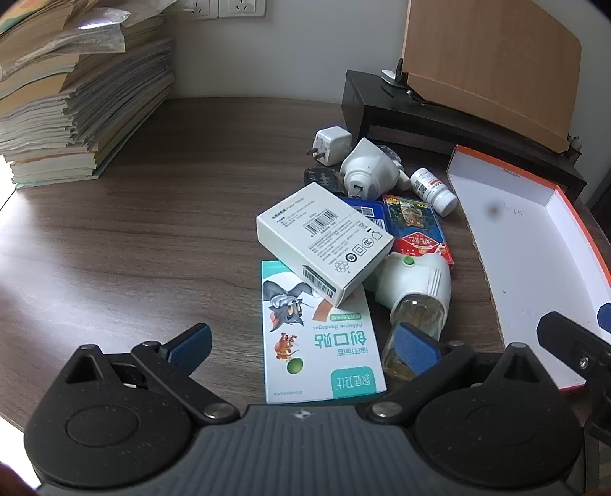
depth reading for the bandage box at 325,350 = 15.9 centimetres
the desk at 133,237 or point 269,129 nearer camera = The desk at 133,237
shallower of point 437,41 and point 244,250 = Point 244,250
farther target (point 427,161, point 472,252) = Point 427,161
